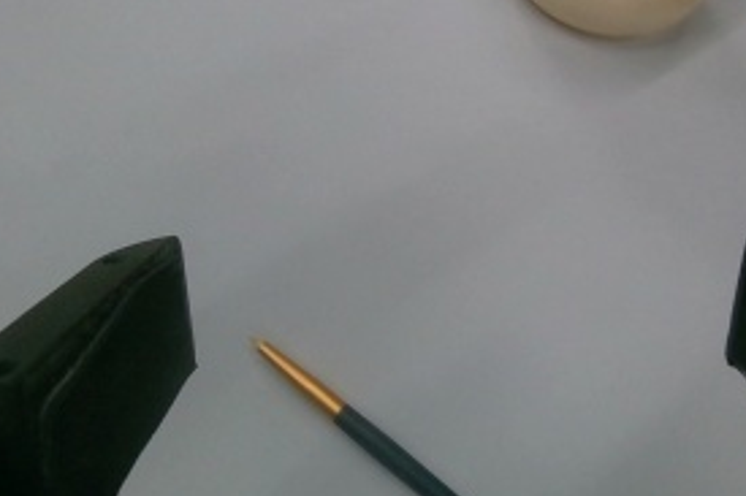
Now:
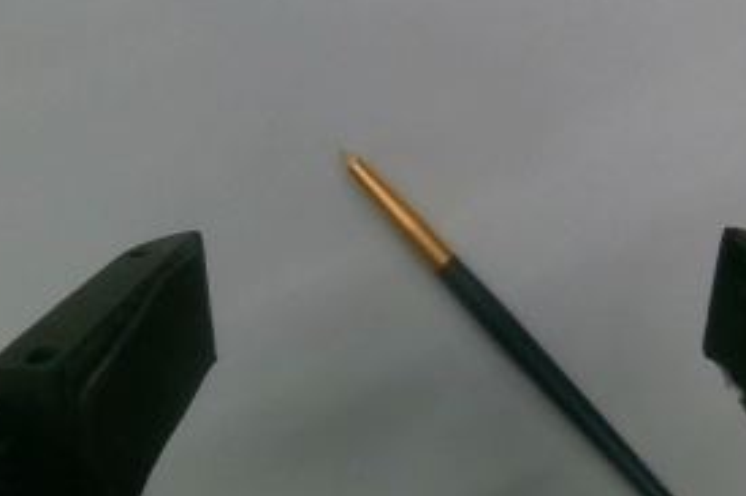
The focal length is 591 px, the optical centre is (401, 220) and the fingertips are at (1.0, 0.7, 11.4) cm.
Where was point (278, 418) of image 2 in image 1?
out of view
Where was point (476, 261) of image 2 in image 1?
[365, 407]
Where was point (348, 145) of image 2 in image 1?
[257, 333]
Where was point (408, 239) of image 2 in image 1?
[307, 397]
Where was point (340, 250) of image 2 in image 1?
[254, 416]
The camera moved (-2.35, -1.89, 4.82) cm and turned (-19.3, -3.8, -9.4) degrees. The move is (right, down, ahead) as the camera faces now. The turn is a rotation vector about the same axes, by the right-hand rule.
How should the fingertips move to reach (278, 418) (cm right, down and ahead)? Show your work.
Match in image 1: out of view, so can't triangulate
Estimated depth ≈ 15.4 cm
Right of the camera = (x - centre x) * depth / focal length = (278 - 401) * 15.4 / 591 = -3.2 cm
Down from the camera = (y - centre y) * depth / focal length = (418 - 220) * 15.4 / 591 = 5.2 cm
Offset = (right, down, depth) - fingertips = (-3.2, 5.2, 15.4) - (1.0, 0.7, 11.4) = (-4.2, 4.5, 4.0) cm
Is that point where the fingertips would close? no
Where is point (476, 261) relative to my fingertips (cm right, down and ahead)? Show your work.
Match in image 1: (365, 407)
Lens distortion: small
Without the rotation = (365, 407) rotated by (19.3, 3.8, 9.4) degrees = (392, 198)
Shift in x = 392 - 476 = -84 px
Pixels from centre = 392 - 401 = -9 px
Depth = (focal length * move right - pixels from centre * move ahead) / shift = (591 * (-2.35) - (-9) * 4.82) / (-84) = (-1388.85 - (-43.38)) / (-84) = -1345.47 / (-84) = 16.0 cm
Right of the camera = (x - centre x) * depth / focal length = (476 - 401) * 16.0 / 591 = 2.0 cm
Down from the camera = (y - centre y) * depth / focal length = (261 - 220) * 16.0 / 591 = 1.1 cm
Offset = (right, down, depth) - fingertips = (2.0, 1.1, 16.0) - (1.0, 0.7, 11.4) = (1.0, 0.4, 4.6) cm
Is that point where the fingertips would close? no
